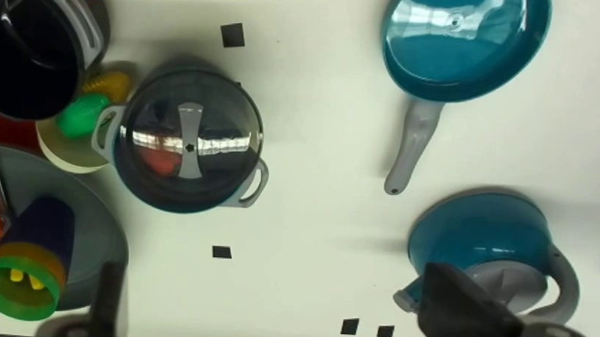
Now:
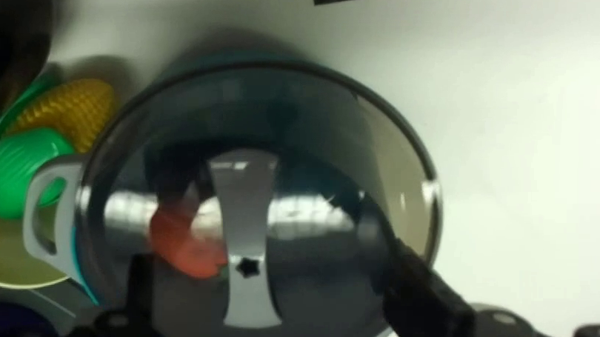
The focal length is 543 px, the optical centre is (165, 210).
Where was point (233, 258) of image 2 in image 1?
[184, 145]
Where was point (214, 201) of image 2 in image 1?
[179, 124]
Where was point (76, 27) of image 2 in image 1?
[114, 46]
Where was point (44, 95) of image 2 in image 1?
[96, 78]
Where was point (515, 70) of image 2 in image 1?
[307, 83]
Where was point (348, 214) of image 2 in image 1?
[226, 129]
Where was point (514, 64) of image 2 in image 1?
[307, 80]
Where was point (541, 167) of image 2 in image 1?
[323, 129]
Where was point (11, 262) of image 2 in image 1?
[74, 157]
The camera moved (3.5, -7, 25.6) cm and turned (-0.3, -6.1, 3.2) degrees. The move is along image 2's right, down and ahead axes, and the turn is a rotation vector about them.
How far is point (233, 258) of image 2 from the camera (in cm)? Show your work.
In image 1: (184, 145)
Lens distortion: small
Corrected for the turn = (184, 145) rotated by (0.3, 6.1, -3.2) degrees = (239, 139)
Parallax in y = 139 - 258 = -119 px
Pixels from centre = 139 - 210 = -71 px
Depth = (focal length * move down - pixels from centre * move ahead) / parallax = (543 * (-7) - (-71) * 25.6) / (-119) = (-3801 - (-1817.6)) / (-119) = -1983.4 / (-119) = 16.7 cm
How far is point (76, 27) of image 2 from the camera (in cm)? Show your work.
In image 1: (114, 46)
Lens distortion: small
Corrected for the turn = (114, 46) rotated by (0.3, 6.1, -3.2) degrees = (163, 45)
Parallax in x = 163 - 76 = 87 px
Pixels from centre = 163 - 165 = -2 px
Depth = (focal length * move right - pixels from centre * move ahead) / parallax = (543 * 3.5 - (-2) * 25.6) / 87 = (1900.5 - (-51.2)) / 87 = 1951.7 / 87 = 22.4 cm
